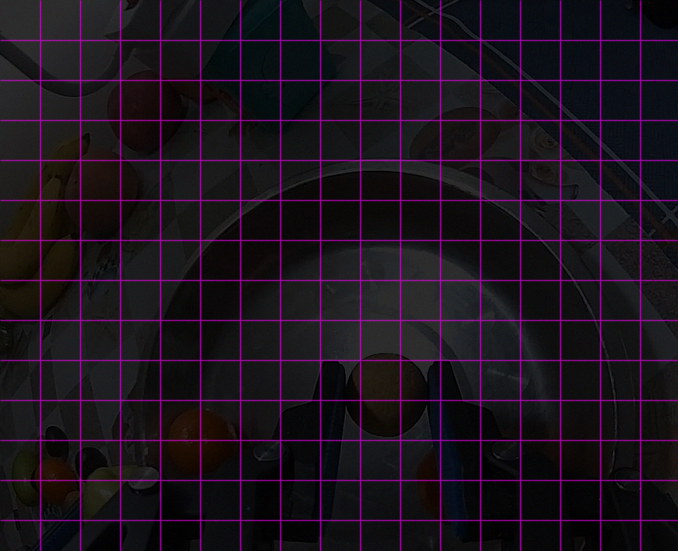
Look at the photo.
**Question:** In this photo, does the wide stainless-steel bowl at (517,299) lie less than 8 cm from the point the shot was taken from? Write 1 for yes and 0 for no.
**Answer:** 0

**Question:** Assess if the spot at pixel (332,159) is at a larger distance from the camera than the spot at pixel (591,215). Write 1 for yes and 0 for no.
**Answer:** 1

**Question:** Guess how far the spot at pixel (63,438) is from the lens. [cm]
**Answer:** 27.6

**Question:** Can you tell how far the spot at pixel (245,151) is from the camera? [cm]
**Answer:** 28.3

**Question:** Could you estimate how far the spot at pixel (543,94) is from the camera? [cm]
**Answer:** 19.3

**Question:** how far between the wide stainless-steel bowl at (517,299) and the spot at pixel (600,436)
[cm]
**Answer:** 6.8

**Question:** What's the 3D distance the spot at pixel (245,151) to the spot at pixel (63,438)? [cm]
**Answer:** 28.5

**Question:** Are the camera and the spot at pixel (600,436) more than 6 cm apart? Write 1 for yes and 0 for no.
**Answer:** 1

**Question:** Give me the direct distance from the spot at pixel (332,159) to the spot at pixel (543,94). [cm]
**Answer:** 13.0

